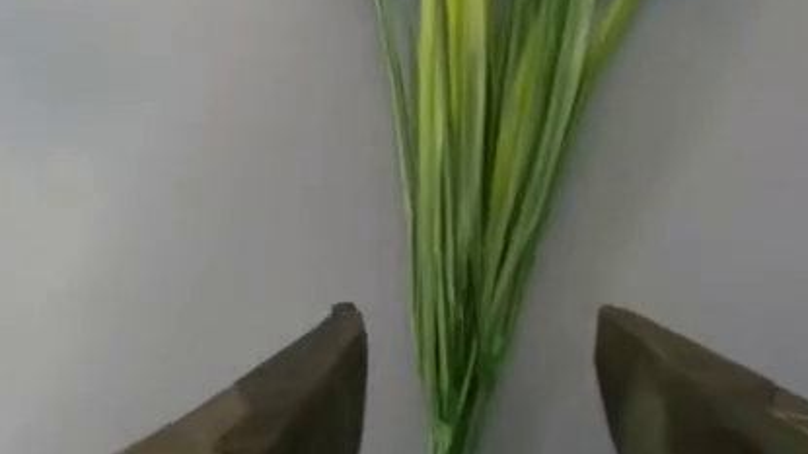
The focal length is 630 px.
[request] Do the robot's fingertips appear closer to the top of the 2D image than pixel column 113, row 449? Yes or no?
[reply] yes
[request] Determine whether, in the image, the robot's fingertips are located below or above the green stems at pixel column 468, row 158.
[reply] below
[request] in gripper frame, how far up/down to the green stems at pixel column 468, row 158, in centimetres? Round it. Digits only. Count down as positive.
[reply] -2
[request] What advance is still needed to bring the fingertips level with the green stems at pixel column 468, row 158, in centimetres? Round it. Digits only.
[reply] 4
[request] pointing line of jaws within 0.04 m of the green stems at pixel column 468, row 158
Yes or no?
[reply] yes
